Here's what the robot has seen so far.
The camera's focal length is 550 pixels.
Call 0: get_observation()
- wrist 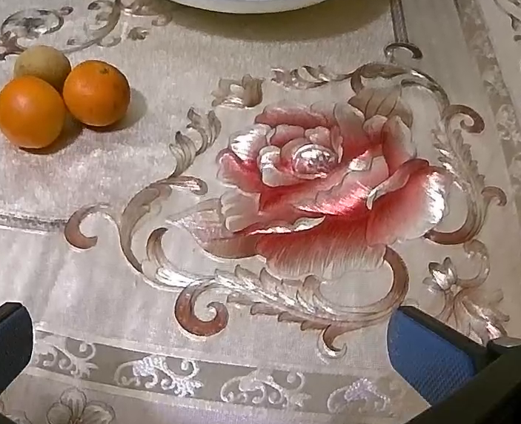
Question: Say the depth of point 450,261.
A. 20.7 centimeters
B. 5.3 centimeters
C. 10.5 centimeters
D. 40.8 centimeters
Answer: A

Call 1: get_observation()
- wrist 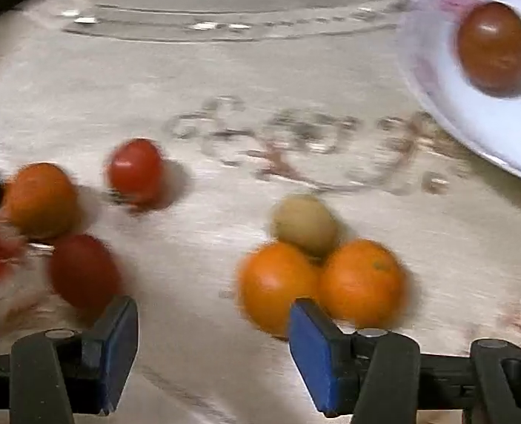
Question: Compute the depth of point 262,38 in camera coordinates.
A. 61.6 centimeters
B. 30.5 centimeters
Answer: B

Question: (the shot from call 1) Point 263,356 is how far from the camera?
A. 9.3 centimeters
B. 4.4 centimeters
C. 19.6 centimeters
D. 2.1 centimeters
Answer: C

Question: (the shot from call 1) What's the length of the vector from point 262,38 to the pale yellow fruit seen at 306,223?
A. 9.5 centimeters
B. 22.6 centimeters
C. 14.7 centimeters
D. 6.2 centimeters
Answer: C

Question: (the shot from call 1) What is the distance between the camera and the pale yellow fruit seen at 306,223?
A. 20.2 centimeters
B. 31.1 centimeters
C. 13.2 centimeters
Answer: A

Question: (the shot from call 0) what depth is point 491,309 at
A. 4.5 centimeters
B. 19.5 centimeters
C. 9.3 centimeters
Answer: B

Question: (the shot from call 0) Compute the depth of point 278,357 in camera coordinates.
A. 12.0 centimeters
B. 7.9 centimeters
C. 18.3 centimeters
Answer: C

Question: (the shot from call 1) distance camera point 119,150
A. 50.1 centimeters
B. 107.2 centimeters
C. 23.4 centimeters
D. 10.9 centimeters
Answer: C

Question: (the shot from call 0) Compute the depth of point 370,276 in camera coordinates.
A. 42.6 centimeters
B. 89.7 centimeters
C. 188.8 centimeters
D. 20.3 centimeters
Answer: D

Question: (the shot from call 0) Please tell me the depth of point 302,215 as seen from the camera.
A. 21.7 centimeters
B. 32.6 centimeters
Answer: A

